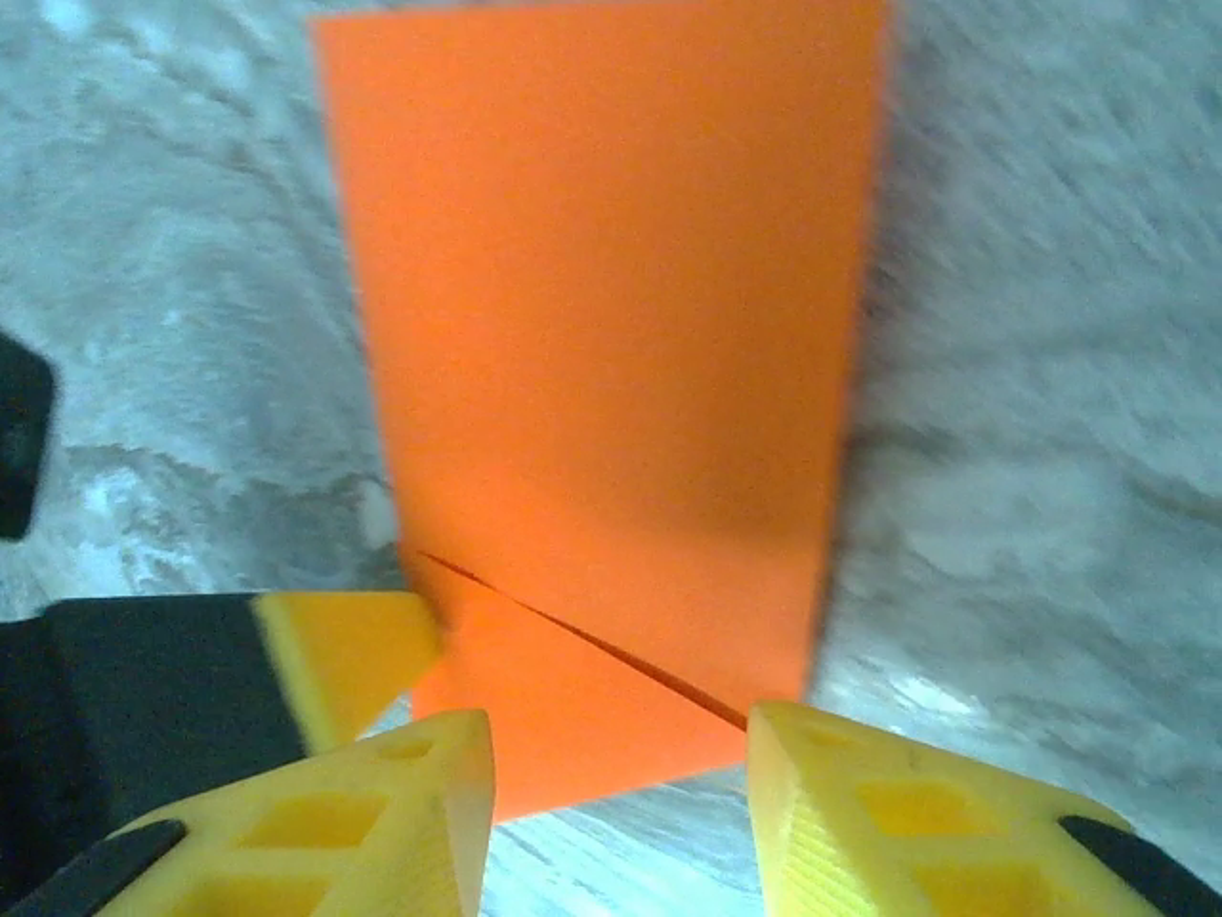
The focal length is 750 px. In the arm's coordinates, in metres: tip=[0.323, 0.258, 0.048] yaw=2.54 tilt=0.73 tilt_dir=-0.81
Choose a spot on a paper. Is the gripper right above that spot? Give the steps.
Paper: pixel (611, 325)
Going straight down, the gripper lands at: (748, 643)
Error right in the image ≈ -0.025 m
Error up in the image ≈ 0.047 m
Image right, in the arm's axes = (cos(yaw), sin(yaw)) = (cos(2.54), sin(2.54)) = (-0.824, 0.566)
Image up, in the arm's axes = (-sin(yaw), cos(yaw)) = (-0.566, -0.824)
Move = error right × image right + error up × image up = -0.025 × (-0.824, 0.566) + 0.047 × (-0.566, -0.824) = (-0.006, -0.053) m
Goal = tip + move = (0.323, 0.258) + (-0.006, -0.053) = (0.317, 0.205) m
Distance to move = √((-0.006)² + (-0.053)²) = 0.053 m
Lined up (within 0.02 m)? 0.053 ≥ 0.02, so no
